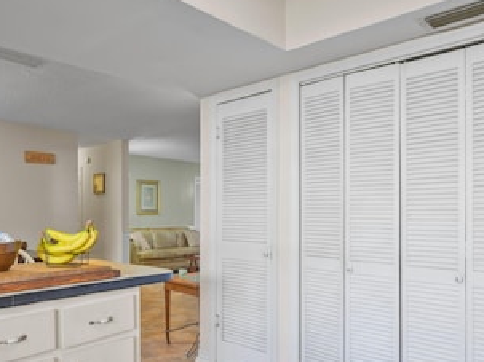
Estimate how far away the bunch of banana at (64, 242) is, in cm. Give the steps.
Edge pixels: (37, 249), (97, 239)
Actual span ≈ 28.2 cm
Span in pixels = √((97 − 37)² + (249 − 239)²) = 61 px
Focal length ≈ 410 px
Distance from the camera = focal length × actual span / span in pixels = 410 × 28.2 / 61 = 189.5 cm
